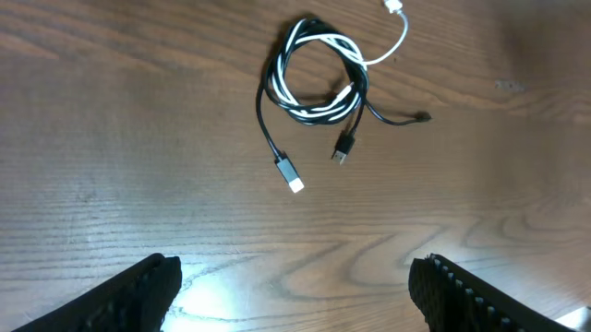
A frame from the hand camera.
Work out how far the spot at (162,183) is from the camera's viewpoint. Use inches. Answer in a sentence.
The spot at (162,183) appears at a camera distance of 10.7 inches.

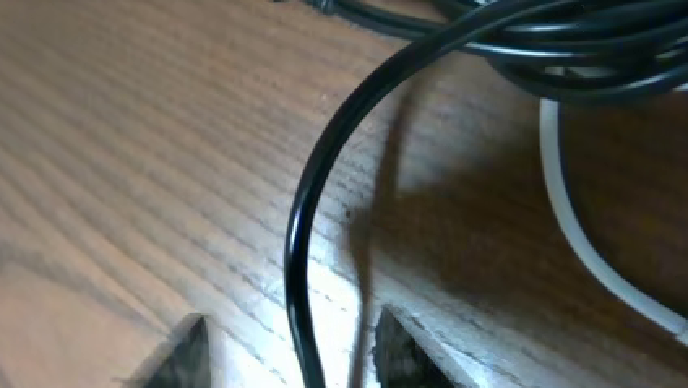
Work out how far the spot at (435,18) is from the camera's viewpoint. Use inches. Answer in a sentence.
The spot at (435,18) appears at a camera distance of 4.2 inches.

